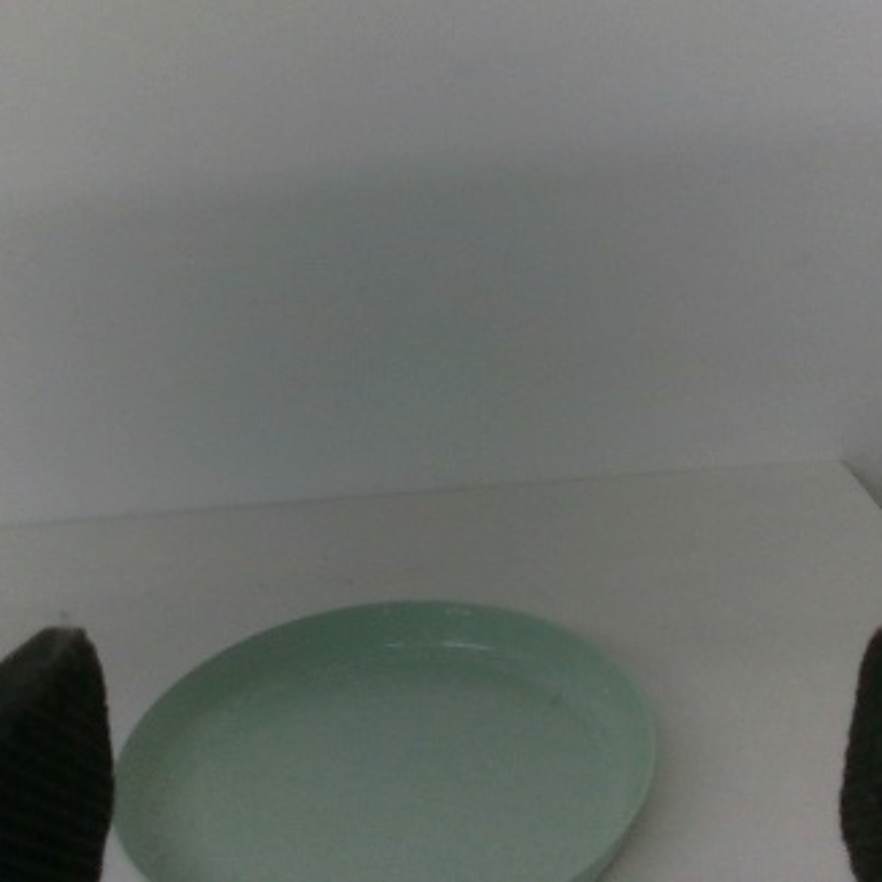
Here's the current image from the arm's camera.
### How far is the green bowl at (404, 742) displaced sideways from the gripper fingers?
left: 0.012 meters

### To center the gripper's aim on the green bowl, which vertical direction in the camera picture?
down

### Along the approach vector, what's the offset from the TCP to the green bowl?
0.283 meters

